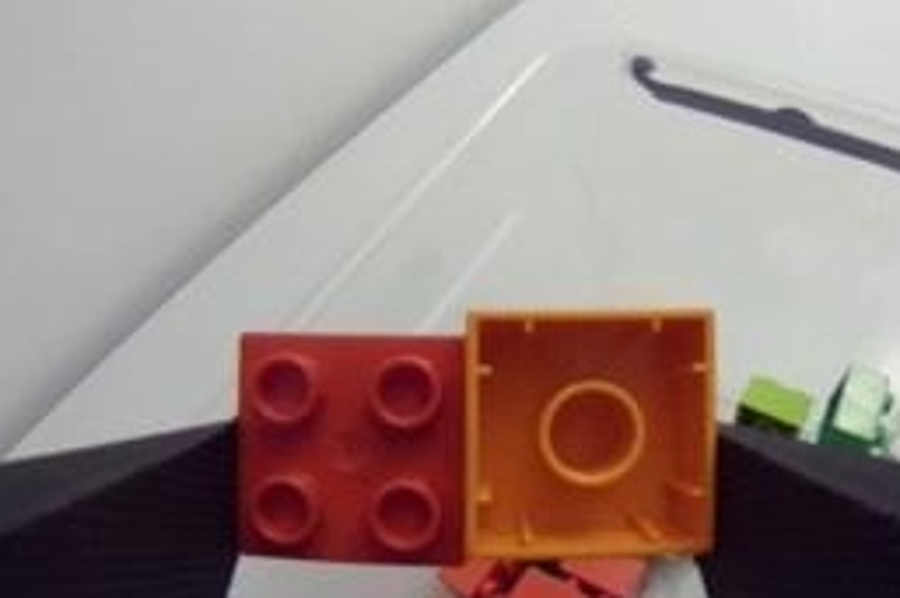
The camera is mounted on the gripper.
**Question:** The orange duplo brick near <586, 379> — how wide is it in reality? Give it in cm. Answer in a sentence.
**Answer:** From the image, the width of the orange duplo brick near <586, 379> is estimated at 3.2 cm.

